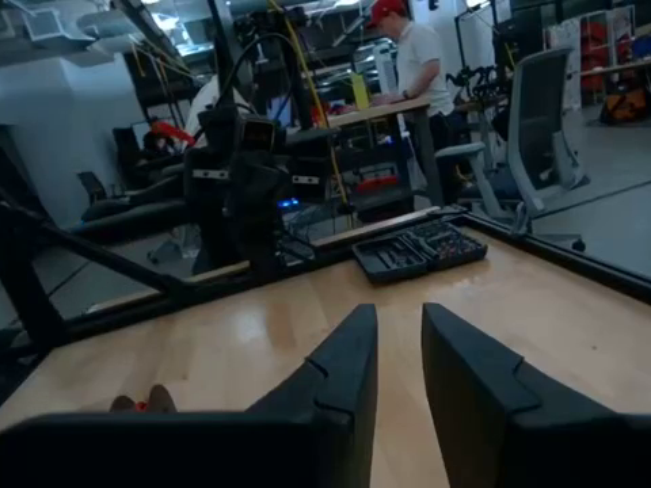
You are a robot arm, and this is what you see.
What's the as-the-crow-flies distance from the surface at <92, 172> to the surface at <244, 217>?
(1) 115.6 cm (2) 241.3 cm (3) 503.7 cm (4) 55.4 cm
3
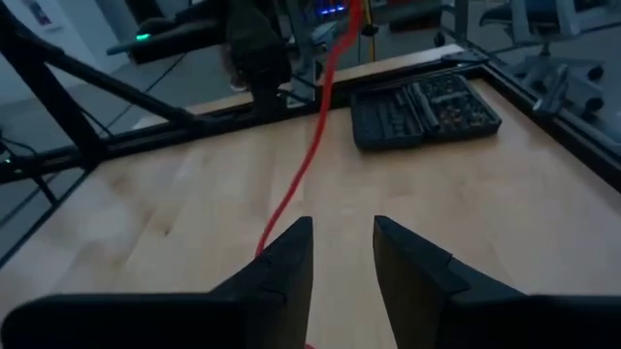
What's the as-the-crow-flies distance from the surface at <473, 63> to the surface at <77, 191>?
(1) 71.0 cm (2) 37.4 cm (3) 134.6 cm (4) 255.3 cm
1
